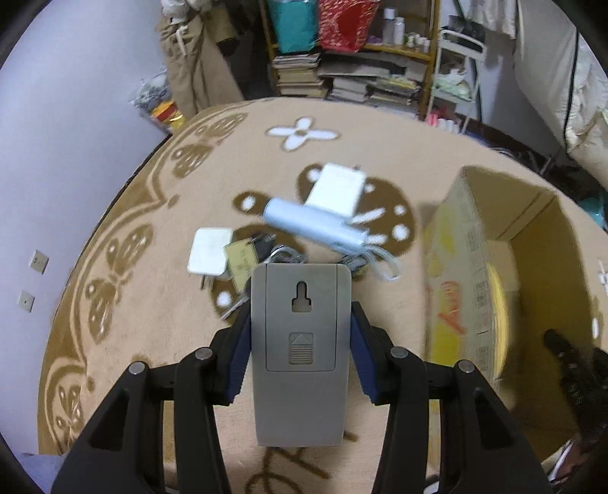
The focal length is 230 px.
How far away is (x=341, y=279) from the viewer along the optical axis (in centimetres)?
11.0

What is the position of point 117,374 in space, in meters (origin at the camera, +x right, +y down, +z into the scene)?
(-0.227, 0.157, 0.192)

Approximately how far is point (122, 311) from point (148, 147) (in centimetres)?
110.4

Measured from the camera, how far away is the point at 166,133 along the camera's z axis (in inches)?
39.92

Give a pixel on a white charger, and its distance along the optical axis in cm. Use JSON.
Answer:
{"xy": [338, 186], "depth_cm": 25.0}

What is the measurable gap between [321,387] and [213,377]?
0.055m

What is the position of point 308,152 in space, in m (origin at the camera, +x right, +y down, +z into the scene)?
(0.011, -0.137, 0.315)

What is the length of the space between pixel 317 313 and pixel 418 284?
0.160 meters

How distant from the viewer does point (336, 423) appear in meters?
0.094

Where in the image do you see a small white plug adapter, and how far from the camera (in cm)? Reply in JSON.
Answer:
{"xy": [208, 255], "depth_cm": 23.1}

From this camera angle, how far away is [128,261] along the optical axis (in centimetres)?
27.0

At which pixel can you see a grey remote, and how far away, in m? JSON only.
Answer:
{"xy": [300, 341], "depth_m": 0.103}

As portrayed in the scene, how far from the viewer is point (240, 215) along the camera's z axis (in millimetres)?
273

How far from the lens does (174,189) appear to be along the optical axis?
12.72 inches

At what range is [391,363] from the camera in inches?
2.80

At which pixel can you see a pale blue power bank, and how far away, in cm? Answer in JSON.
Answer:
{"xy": [312, 222], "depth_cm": 23.7}

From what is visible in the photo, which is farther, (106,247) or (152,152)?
(152,152)

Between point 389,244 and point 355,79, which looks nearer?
point 389,244

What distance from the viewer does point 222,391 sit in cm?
6.1

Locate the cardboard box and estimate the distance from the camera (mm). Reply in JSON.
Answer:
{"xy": [471, 266], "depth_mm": 132}

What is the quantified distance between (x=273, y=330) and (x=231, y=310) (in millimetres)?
137

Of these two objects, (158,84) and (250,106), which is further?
(158,84)
